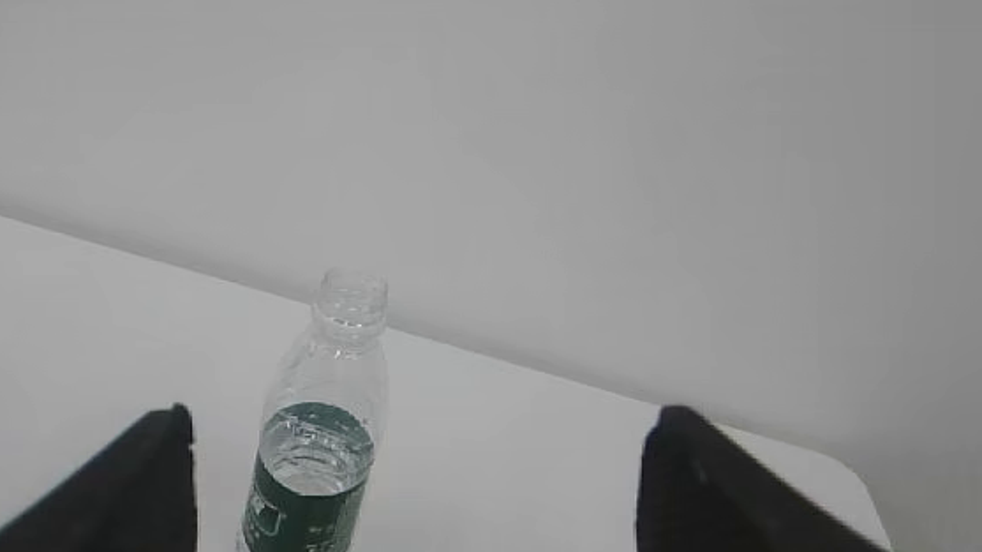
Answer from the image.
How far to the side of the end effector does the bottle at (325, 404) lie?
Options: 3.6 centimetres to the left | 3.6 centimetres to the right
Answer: 3.6 centimetres to the left
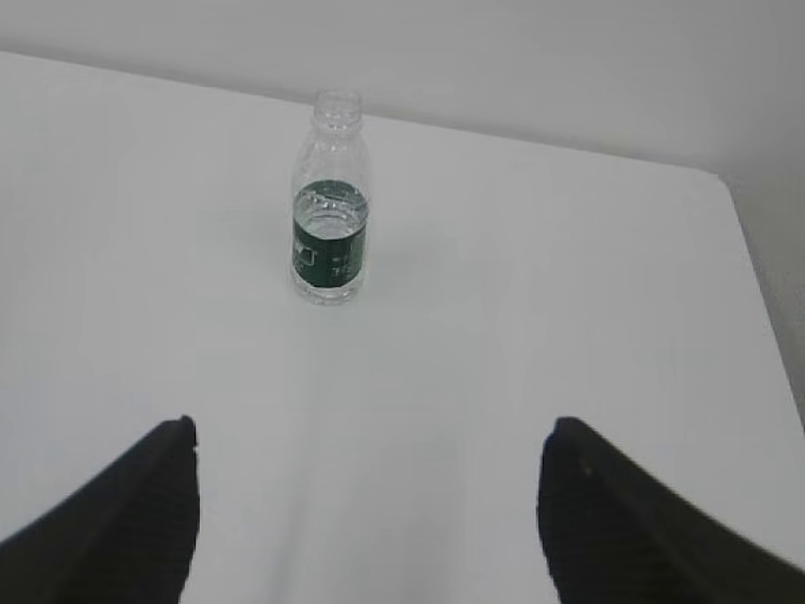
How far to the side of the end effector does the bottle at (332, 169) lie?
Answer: 1.7 centimetres to the left
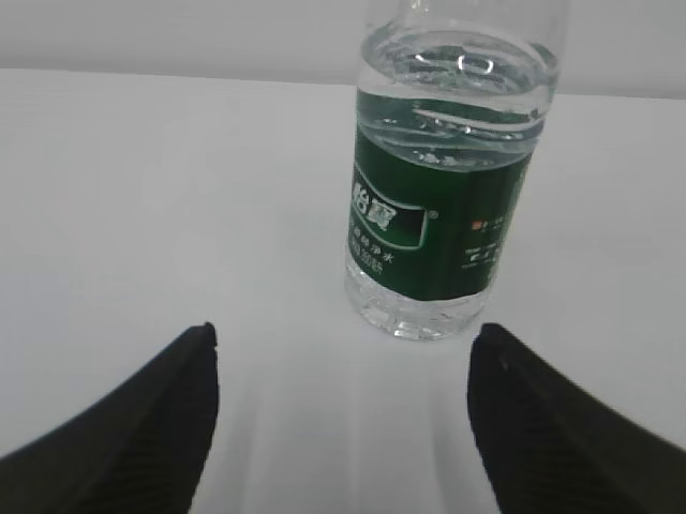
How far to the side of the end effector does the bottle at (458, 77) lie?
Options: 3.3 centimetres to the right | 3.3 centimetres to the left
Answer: 3.3 centimetres to the right
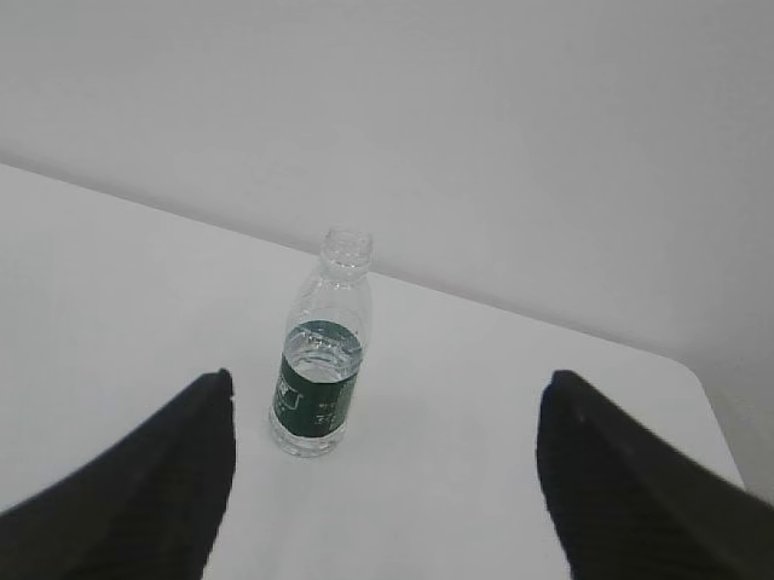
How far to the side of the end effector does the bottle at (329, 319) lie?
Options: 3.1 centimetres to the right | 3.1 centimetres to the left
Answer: 3.1 centimetres to the left
